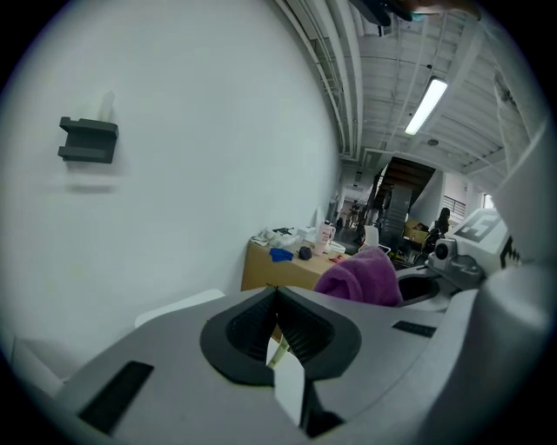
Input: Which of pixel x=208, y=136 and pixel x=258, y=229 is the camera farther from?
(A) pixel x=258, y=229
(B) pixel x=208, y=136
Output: A
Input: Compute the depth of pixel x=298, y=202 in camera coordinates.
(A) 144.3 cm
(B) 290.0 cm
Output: A
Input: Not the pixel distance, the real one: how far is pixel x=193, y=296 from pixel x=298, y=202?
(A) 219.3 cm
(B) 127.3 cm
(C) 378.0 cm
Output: B
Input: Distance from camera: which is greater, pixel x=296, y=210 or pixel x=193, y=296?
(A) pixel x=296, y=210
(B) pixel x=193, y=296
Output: A
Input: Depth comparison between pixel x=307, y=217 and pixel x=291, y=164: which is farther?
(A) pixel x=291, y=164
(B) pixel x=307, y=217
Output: B
